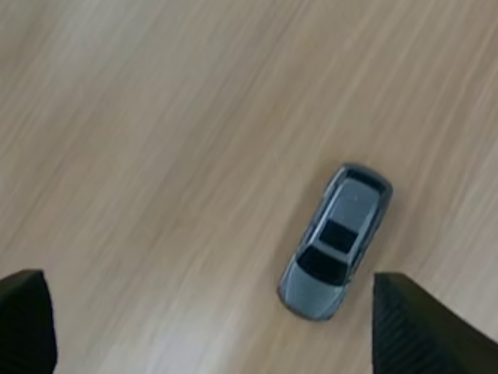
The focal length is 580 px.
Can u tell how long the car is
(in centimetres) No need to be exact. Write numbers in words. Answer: Seven centimetres
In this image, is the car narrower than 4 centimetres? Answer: Yes
